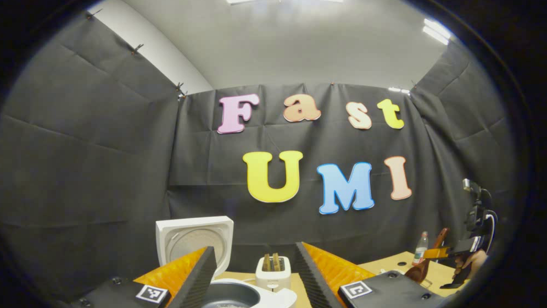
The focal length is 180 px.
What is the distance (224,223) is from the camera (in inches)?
20.52

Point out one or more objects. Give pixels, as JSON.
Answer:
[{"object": "spoon", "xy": [425, 263]}]

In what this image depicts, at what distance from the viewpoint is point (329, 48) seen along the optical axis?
2.20 m

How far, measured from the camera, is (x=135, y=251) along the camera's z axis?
0.61 meters

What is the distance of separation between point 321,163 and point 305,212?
357 mm

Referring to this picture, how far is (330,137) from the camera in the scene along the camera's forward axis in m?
1.15

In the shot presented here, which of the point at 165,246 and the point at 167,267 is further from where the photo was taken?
the point at 165,246

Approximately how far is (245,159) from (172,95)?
0.97 m

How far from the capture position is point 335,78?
9.530 ft

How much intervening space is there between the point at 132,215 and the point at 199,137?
794 millimetres

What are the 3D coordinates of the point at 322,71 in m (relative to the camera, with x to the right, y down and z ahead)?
(0.927, -1.697, 2.770)

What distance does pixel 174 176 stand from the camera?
43.54 inches

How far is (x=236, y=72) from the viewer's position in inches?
116.75

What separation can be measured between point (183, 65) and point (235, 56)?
35.52 inches

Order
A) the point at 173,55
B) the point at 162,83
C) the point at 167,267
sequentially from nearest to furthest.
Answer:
the point at 167,267
the point at 162,83
the point at 173,55

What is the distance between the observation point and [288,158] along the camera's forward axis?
110.3 cm

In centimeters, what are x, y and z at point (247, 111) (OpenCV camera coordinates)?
(-19.0, -36.9, 128.7)

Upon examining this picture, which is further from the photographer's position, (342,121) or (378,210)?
(342,121)
